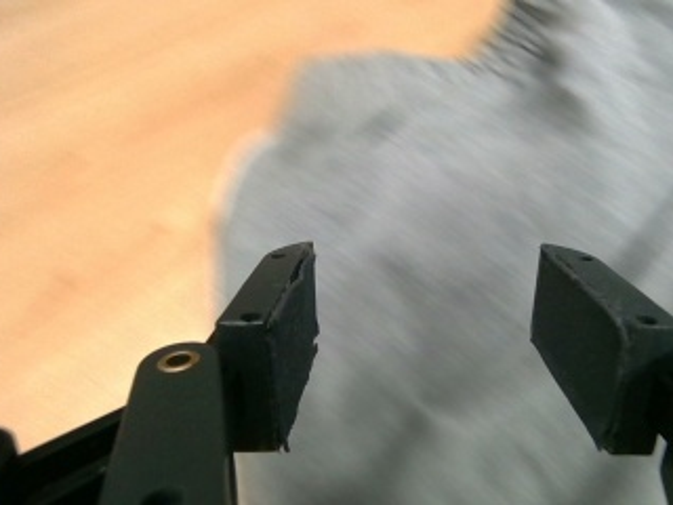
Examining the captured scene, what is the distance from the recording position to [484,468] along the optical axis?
0.468 feet

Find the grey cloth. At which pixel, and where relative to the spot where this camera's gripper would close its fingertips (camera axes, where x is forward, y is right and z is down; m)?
[503,169], offset (0.084, 0.053, -0.043)

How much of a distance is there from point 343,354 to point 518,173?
0.109 meters

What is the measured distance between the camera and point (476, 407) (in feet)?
0.494

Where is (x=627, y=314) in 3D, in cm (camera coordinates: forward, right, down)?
(6.8, 4.6, 1.0)

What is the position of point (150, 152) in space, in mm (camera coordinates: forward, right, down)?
(228, -89, -48)

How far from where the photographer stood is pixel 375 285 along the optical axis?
175mm

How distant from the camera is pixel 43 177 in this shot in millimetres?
228

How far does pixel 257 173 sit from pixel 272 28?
11.3 centimetres

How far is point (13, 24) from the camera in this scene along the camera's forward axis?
0.292 metres

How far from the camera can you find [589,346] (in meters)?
0.075

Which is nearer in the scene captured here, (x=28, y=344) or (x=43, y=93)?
(x=28, y=344)

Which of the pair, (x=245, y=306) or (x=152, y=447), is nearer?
(x=152, y=447)

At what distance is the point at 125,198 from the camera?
216mm

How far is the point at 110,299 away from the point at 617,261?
0.202 meters

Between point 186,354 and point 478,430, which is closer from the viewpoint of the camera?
point 186,354

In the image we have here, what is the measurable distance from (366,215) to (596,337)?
0.403 feet

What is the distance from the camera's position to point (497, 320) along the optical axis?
0.534 ft
